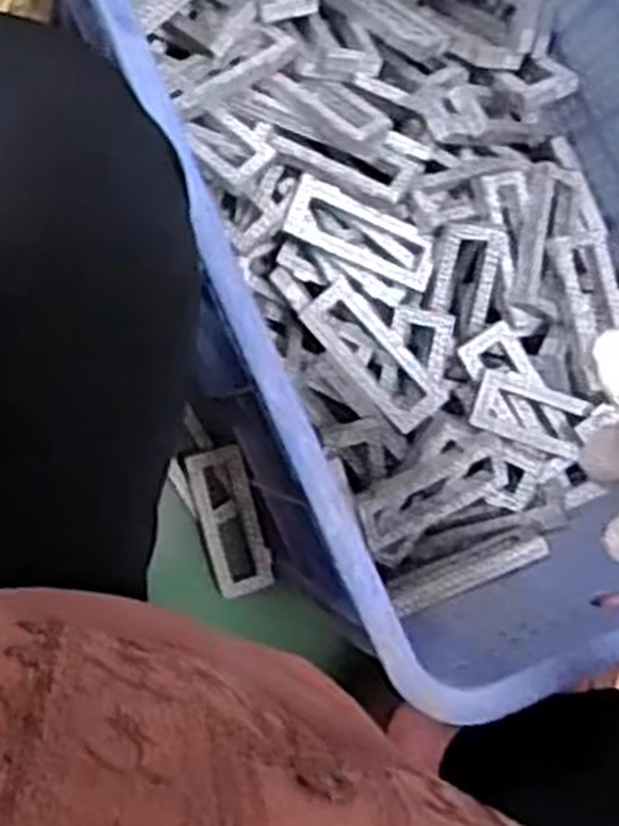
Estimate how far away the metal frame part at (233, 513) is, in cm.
75.2
